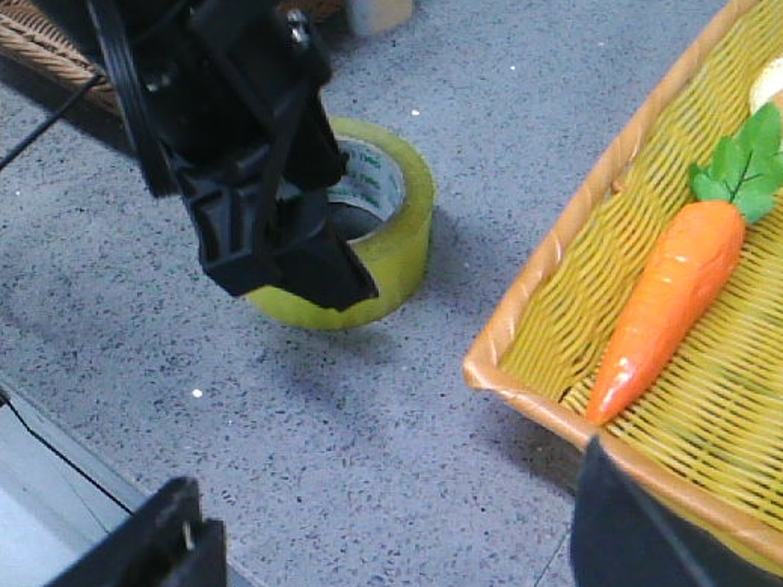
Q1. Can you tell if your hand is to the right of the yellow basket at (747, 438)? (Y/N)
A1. N

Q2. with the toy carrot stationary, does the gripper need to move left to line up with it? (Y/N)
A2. N

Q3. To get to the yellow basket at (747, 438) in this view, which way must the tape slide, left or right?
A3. right

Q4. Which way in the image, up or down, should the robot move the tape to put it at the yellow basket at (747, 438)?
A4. down

